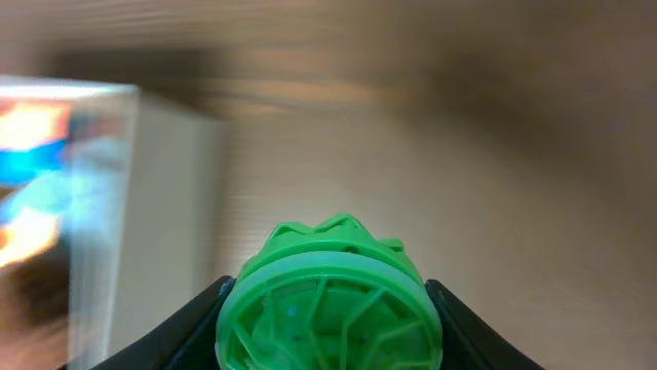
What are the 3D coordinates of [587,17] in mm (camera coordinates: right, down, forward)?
(172, -108, 216)

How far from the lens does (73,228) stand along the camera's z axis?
25.2 cm

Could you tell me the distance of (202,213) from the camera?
0.266 m

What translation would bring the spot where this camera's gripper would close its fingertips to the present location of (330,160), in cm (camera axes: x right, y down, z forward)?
(0.4, -5.2, 15.4)

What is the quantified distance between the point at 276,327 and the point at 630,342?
0.255 metres

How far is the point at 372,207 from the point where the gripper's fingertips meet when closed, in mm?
153

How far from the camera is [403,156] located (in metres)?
0.239

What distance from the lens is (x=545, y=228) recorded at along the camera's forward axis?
0.220 meters

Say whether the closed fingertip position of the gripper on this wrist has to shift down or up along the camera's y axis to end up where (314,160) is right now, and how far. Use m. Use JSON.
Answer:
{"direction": "up", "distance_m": 0.052}

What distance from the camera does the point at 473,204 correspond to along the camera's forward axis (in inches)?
9.02

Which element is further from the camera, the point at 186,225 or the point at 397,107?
the point at 186,225

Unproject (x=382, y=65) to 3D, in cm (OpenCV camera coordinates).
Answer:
(4.1, -8.6, 24.2)

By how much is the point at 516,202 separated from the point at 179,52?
0.282 metres

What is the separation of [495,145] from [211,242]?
22.3cm

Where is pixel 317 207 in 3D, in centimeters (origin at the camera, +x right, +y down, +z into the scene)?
(-0.6, 1.8, 25.0)

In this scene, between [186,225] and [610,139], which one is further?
[186,225]

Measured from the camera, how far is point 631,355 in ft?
0.689

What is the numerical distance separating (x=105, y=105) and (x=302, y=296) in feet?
0.868

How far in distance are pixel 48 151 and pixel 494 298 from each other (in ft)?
1.075

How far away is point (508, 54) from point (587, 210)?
0.378 feet

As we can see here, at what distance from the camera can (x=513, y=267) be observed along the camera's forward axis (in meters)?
0.224

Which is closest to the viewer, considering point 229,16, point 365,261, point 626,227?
point 365,261

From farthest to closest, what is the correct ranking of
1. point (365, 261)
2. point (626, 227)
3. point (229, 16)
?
point (229, 16)
point (626, 227)
point (365, 261)

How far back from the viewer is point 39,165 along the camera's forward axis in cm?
23.4

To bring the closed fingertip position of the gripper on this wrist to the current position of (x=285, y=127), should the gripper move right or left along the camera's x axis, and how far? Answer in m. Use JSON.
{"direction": "left", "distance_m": 0.030}

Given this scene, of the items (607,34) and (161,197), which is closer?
(607,34)

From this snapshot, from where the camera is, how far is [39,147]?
0.767 feet
